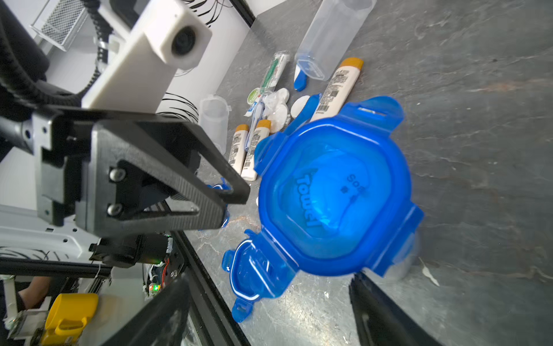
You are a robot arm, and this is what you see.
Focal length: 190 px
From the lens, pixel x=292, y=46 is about 48.1 cm away.
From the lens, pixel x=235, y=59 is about 69.4 cm away.
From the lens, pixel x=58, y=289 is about 96.3 cm away.
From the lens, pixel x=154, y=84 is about 13.8 cm away.
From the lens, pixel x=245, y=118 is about 49.4 cm away.
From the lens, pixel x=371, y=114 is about 10.9 cm away.
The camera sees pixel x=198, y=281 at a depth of 37.1 cm.
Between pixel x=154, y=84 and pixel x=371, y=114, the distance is 14.6 cm.
